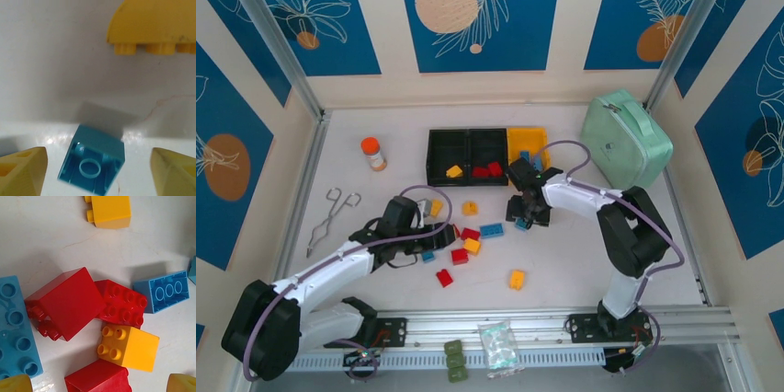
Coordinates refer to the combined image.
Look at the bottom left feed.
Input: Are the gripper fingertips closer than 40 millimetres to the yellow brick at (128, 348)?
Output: nope
